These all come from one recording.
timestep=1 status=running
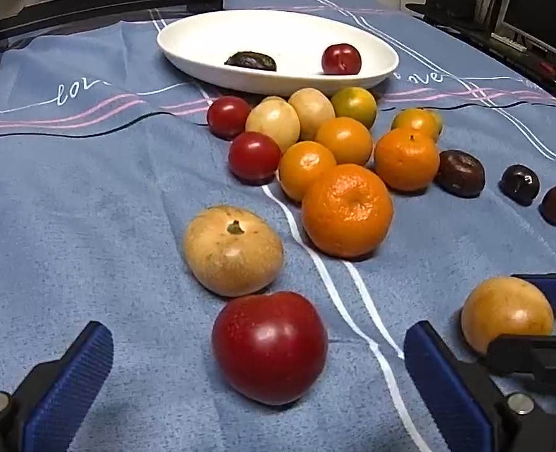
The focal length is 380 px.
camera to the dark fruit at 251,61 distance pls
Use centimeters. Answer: about 31.1cm
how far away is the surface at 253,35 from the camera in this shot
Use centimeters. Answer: about 44.2cm
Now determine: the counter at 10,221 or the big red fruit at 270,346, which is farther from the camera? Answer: the counter
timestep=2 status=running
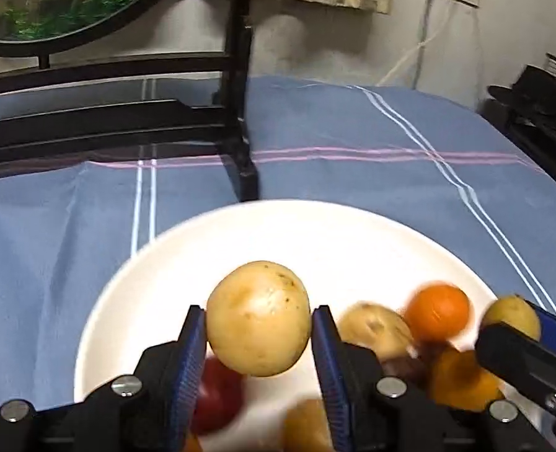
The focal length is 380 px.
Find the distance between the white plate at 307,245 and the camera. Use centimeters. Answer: about 26.9cm
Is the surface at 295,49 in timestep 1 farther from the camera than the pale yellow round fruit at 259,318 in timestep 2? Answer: yes
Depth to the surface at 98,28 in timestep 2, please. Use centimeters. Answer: about 25.5cm
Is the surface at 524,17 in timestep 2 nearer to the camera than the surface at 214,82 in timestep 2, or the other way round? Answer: the surface at 214,82 in timestep 2
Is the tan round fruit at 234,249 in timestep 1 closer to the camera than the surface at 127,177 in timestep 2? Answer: yes
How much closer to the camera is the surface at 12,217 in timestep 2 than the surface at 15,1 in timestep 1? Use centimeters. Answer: 55.1cm
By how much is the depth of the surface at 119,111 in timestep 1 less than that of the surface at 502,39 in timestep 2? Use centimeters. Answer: 77.7cm
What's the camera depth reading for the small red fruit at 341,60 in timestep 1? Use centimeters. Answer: about 33.3cm
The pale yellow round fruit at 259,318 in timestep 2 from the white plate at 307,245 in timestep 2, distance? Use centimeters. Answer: about 16.2cm
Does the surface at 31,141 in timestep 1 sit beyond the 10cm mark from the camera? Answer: yes
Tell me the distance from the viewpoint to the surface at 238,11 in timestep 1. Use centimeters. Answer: about 44.9cm
